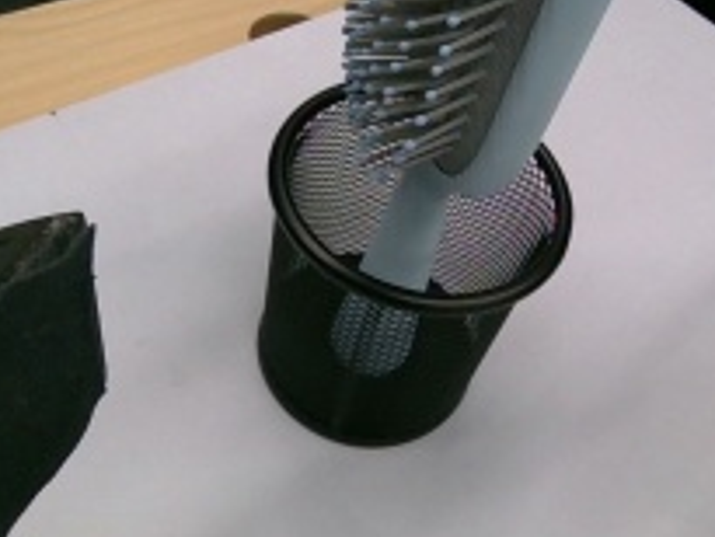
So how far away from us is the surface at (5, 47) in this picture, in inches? ~15.5 in.
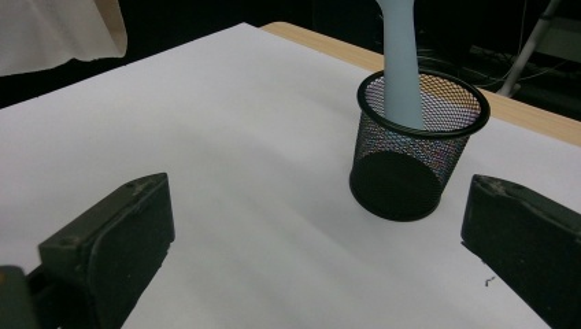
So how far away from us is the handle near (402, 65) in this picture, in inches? ~9.1 in.
